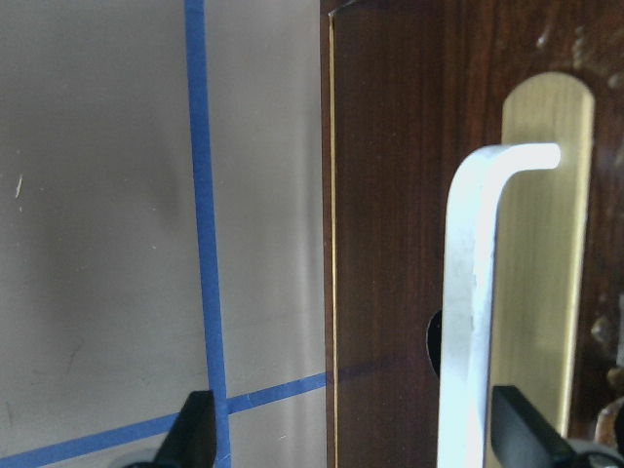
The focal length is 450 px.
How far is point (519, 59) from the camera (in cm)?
14.6
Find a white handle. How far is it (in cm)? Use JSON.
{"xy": [482, 175], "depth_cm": 12.2}
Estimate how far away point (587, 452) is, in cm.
10.6
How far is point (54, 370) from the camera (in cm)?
22.1
